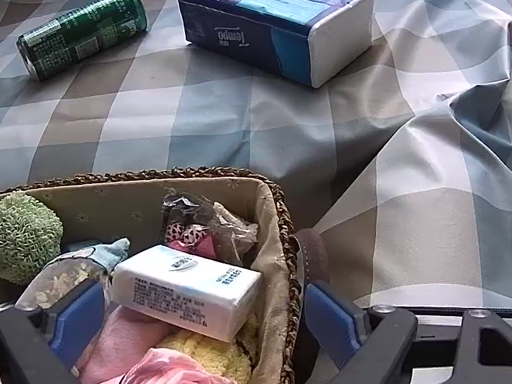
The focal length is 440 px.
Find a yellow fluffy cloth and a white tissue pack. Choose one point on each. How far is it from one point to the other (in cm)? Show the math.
Yellow fluffy cloth: at (226, 354), depth ~ 22.1 cm
White tissue pack: at (188, 290), depth ~ 22.7 cm
Offset across the image ~ 4.0 cm
Depth offset = 22.7 - 22.1 = 0.6 cm
Total distance = sqrt(offset across the image**2 + depth offset**2) = sqrt(4.0**2 + 0.6**2) = 4.0 cm
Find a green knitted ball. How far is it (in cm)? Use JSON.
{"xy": [24, 237], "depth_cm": 27.9}
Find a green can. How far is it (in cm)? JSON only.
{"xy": [82, 32], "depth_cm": 43.0}
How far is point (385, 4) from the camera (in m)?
0.420
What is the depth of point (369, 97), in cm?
31.9
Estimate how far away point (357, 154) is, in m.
0.299
